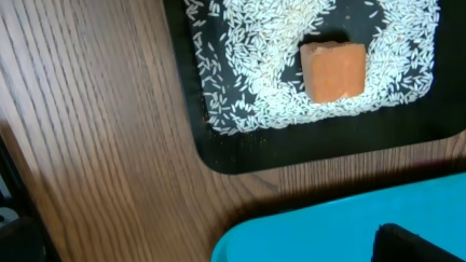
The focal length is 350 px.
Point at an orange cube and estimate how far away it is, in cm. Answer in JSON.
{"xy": [333, 71], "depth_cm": 22.5}
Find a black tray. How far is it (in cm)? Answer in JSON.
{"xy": [337, 143], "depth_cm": 26.1}
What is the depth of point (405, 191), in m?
0.296
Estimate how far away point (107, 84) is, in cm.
24.9
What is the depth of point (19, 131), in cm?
26.2
